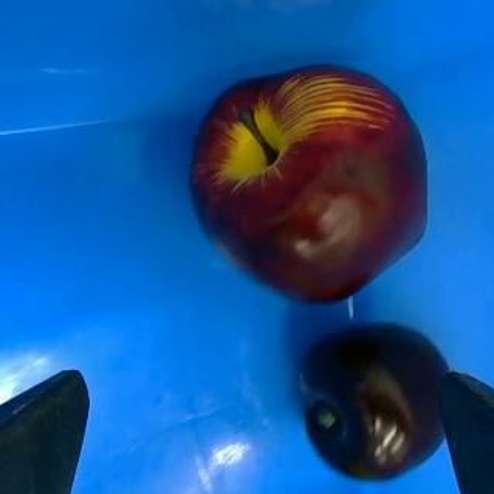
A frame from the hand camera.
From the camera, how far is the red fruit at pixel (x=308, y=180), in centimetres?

17.6 centimetres.

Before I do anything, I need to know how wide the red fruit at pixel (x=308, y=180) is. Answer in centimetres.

7.5 centimetres.

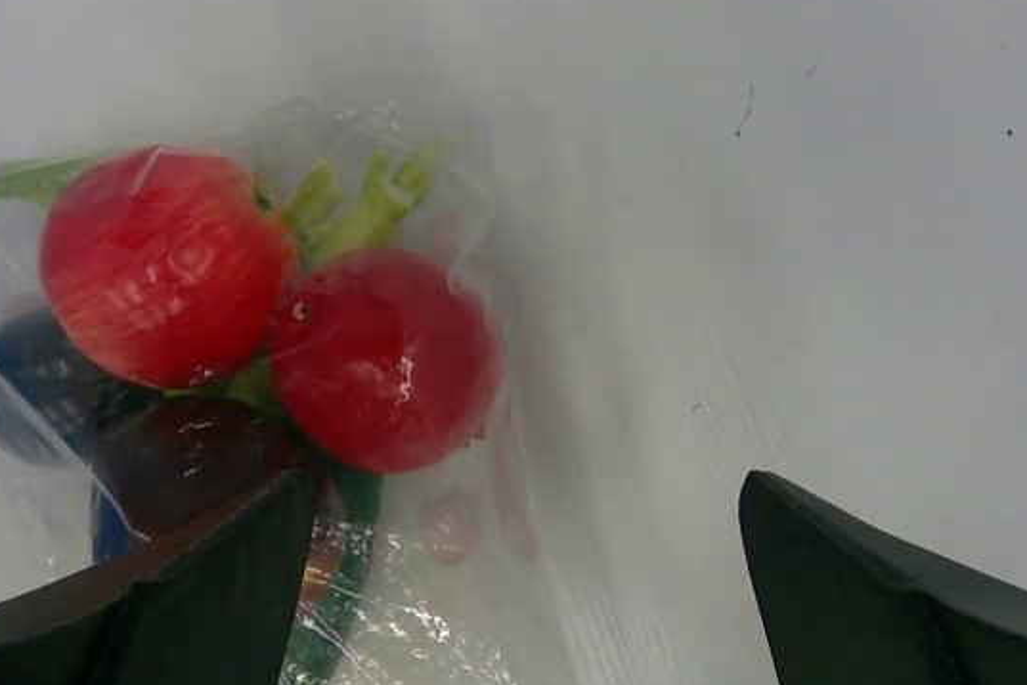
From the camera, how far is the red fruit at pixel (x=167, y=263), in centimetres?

22.5 centimetres.

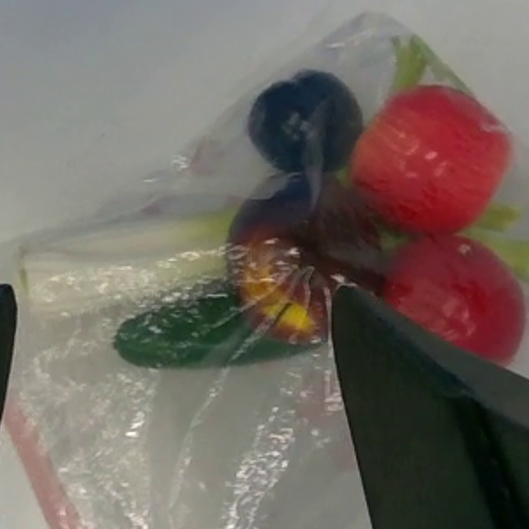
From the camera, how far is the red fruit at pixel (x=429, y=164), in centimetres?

33.4 centimetres.

